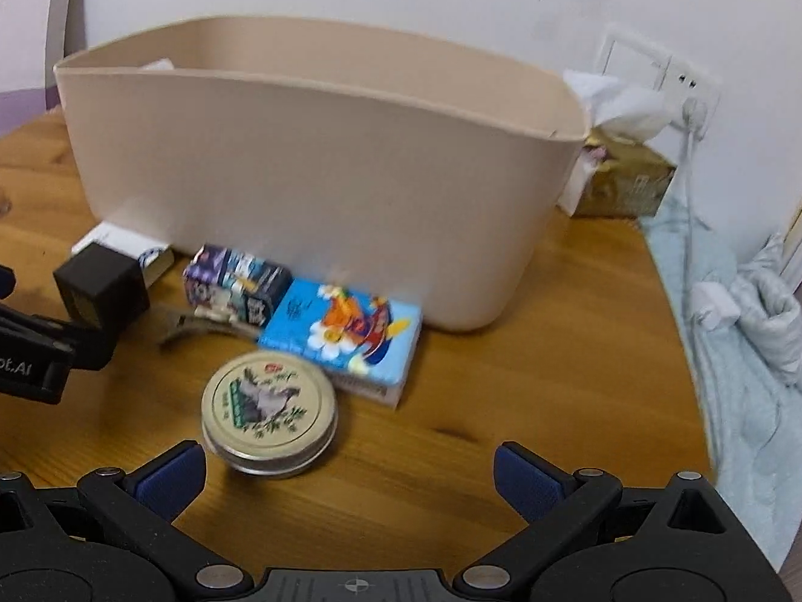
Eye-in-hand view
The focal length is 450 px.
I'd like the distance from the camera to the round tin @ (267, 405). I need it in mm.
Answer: 170 millimeters
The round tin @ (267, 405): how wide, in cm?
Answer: 5.3 centimeters
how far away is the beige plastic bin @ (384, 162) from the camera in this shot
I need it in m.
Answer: 0.162 meters
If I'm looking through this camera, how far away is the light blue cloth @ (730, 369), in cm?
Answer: 34.1 centimeters
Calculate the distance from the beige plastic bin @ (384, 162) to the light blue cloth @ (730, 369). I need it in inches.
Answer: 16.5 inches
